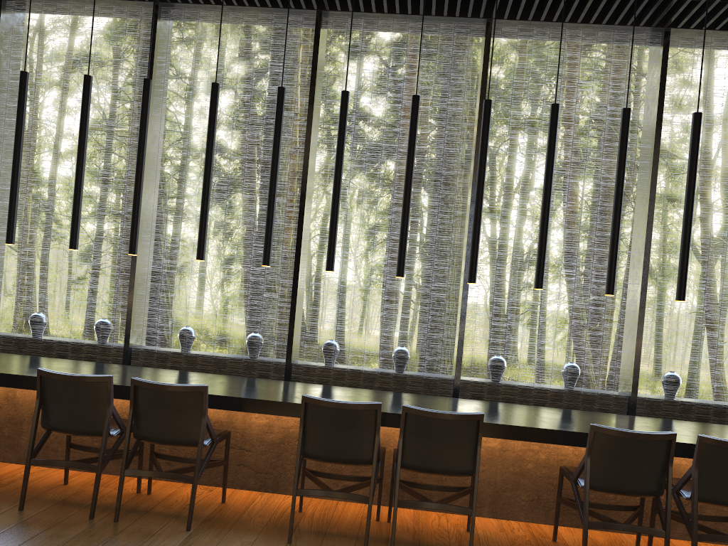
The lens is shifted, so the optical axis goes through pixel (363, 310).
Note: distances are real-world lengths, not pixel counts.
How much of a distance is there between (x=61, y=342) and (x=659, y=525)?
5179 mm

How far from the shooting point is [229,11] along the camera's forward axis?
5.71 m

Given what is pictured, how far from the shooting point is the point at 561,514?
13.9ft

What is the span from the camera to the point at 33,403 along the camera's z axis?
454cm

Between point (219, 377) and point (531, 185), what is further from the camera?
point (531, 185)

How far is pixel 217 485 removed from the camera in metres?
4.42

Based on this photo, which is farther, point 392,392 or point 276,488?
point 392,392

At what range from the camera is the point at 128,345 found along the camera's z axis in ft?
18.8

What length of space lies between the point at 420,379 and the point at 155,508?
8.30ft

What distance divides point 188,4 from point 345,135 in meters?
2.48

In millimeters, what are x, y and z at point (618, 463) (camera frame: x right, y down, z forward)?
(1406, 847, 3472)

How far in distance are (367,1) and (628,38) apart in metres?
2.28

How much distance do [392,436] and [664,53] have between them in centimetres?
399

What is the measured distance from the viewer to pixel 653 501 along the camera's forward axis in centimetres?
387

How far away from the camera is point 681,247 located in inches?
166

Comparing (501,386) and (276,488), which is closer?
(276,488)

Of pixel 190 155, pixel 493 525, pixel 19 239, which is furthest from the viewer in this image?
pixel 190 155

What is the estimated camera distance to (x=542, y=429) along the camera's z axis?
3916mm

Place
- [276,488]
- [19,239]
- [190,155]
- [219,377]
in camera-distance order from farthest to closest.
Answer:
[190,155]
[19,239]
[219,377]
[276,488]

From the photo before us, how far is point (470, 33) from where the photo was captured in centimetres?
554

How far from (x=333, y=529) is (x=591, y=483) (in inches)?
60.0

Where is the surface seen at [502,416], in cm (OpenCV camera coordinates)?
(94, 72, 426)

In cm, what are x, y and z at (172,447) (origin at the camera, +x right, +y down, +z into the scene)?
(-136, 97, 445)
